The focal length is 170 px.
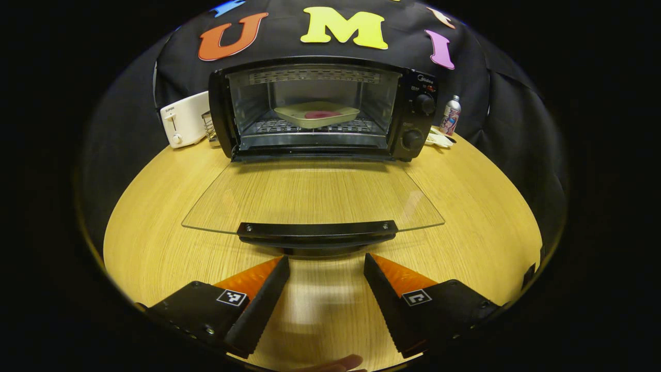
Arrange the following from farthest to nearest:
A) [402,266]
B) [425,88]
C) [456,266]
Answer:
[425,88]
[456,266]
[402,266]

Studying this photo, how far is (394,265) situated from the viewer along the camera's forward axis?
11.2cm

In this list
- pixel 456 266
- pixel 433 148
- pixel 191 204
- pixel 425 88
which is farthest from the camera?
pixel 433 148

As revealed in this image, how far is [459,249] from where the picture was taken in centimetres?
14.5

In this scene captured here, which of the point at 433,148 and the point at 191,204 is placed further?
the point at 433,148

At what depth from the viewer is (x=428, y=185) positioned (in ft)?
0.760

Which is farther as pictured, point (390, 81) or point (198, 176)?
point (198, 176)

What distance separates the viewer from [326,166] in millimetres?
260

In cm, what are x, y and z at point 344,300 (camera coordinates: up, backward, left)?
(-11.3, -11.6, -1.5)

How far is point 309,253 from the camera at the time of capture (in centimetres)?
14.0

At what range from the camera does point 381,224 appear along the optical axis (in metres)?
0.134

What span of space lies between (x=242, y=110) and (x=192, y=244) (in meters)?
0.251

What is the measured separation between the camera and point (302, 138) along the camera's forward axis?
25.8cm

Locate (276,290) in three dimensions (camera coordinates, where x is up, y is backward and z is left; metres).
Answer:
(-0.087, -0.098, 0.039)

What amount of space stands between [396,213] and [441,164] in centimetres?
19.9

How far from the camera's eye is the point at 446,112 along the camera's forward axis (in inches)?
15.00

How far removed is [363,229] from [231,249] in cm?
14.2

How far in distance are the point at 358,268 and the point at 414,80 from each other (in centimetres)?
26.3

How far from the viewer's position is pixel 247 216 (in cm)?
18.3

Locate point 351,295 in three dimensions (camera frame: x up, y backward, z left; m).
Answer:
(-0.109, -0.121, -0.021)

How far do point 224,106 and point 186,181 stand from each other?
17.5 cm

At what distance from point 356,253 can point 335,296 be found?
0.055 meters

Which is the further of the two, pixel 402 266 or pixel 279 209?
pixel 279 209
